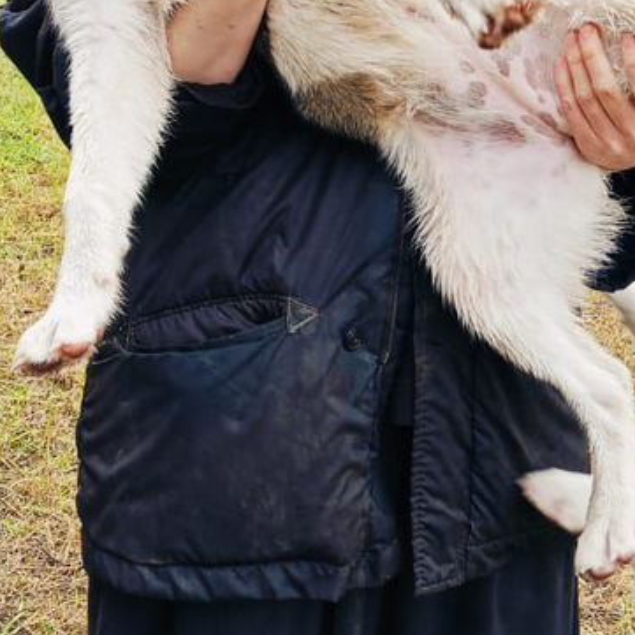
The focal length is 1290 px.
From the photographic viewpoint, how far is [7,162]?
6424 millimetres

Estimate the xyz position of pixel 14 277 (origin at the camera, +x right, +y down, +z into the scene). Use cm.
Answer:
(-124, -17, 524)

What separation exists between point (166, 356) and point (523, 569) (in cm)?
63

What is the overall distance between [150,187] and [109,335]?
0.22 meters

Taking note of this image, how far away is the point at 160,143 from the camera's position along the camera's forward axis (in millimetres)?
1773

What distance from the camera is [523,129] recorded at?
2.02 m

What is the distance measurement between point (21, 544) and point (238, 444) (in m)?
2.20

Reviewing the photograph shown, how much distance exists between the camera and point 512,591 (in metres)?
1.88

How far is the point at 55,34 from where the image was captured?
6.36 feet

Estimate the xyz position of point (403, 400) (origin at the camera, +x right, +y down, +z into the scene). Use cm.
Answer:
(12, 11, 173)

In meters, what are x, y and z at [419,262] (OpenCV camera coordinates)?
(0.14, -0.08, 1.81)

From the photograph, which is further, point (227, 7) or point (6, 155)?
point (6, 155)

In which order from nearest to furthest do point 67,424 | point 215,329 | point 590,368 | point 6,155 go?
point 215,329, point 590,368, point 67,424, point 6,155

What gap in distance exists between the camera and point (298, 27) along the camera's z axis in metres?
1.88

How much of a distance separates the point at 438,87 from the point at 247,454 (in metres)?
0.71

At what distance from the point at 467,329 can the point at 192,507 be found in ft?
1.51

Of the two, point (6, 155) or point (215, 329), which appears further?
point (6, 155)

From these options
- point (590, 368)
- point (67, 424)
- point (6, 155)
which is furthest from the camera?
point (6, 155)

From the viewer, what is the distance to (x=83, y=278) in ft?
5.58

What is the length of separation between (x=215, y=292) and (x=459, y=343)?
357 mm

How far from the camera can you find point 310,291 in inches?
65.1

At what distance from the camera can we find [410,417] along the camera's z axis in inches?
68.0

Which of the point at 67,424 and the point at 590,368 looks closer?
the point at 590,368
